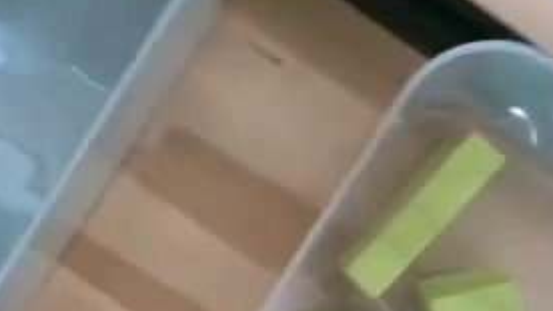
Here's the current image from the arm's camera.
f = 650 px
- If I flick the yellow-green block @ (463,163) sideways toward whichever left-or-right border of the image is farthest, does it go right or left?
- left
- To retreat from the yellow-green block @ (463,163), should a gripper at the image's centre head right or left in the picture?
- left
